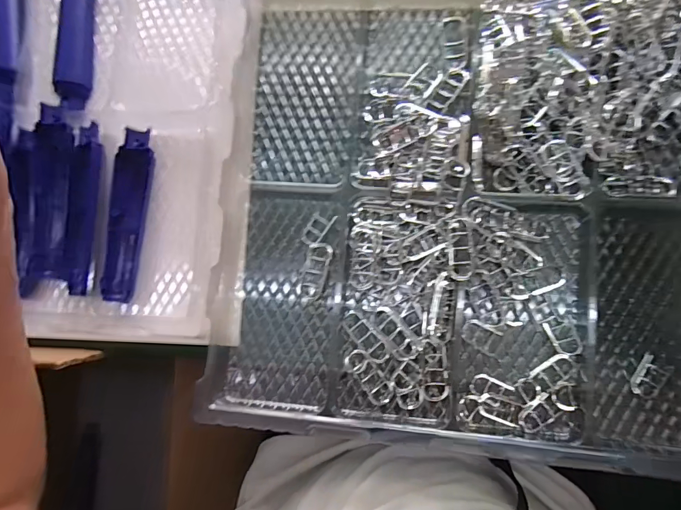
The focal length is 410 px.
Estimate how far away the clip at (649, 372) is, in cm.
33.9
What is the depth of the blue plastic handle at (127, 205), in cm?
39.5
